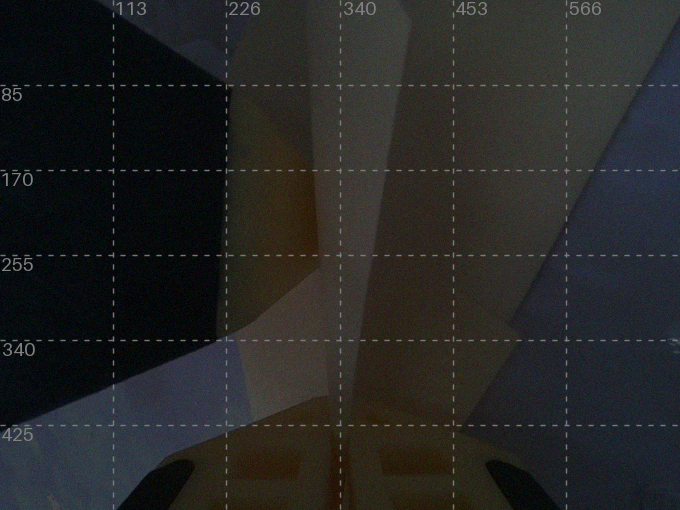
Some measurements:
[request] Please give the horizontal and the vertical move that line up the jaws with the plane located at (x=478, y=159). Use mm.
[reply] 28 mm to the right, 54 mm up
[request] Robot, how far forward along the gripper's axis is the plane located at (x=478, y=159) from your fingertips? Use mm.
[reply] 16 mm
